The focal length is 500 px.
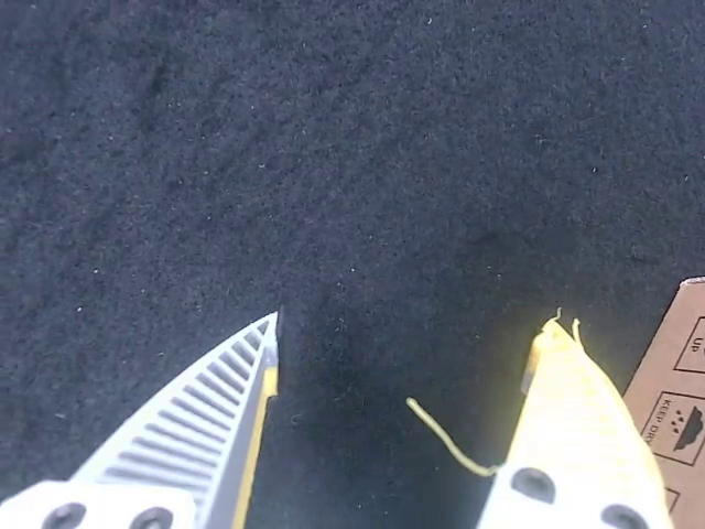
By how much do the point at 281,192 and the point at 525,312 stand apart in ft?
0.311

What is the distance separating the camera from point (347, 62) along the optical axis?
0.174 m

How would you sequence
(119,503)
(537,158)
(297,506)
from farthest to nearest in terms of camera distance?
(537,158)
(297,506)
(119,503)

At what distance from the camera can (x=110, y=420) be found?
0.147 meters

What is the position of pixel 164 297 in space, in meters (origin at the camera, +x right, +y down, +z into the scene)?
(-0.054, 0.012, 0.154)

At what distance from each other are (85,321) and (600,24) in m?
0.216

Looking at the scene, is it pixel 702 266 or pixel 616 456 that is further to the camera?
pixel 702 266

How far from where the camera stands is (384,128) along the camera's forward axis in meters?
0.174

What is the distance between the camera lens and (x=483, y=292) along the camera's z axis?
0.175 metres

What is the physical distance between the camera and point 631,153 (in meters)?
0.194

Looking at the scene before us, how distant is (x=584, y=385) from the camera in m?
0.098

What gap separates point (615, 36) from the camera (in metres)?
0.200

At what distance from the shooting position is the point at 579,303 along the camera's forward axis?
0.597 feet

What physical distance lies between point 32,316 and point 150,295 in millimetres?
33

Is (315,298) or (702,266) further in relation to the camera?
(702,266)

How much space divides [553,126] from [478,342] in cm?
8.6

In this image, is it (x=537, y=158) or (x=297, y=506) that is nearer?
(x=297, y=506)

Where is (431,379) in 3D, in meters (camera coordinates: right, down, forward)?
(0.031, 0.041, 0.168)

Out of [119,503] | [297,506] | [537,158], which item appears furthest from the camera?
[537,158]

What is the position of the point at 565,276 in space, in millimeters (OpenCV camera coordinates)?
(82, 7, 182)

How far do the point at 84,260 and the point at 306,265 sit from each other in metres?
0.067

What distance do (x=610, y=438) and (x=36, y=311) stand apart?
0.485ft

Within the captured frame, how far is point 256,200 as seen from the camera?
0.163 metres
